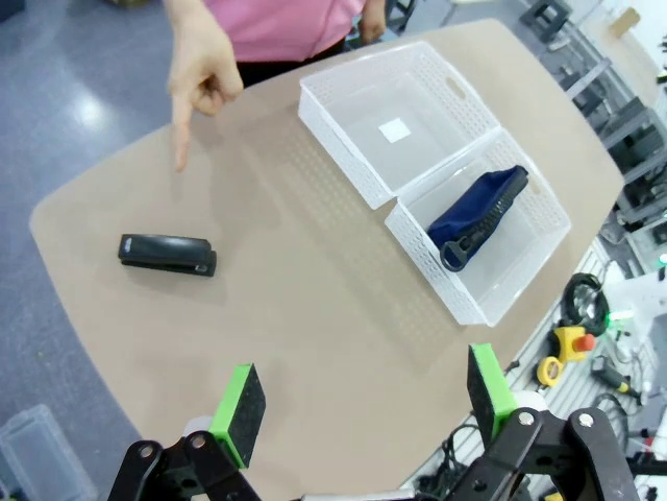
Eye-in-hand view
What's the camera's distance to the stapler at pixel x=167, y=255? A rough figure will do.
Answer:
Around 40 centimeters
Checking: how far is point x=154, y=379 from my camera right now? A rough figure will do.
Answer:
Around 40 centimeters
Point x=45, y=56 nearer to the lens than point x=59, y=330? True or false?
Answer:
False
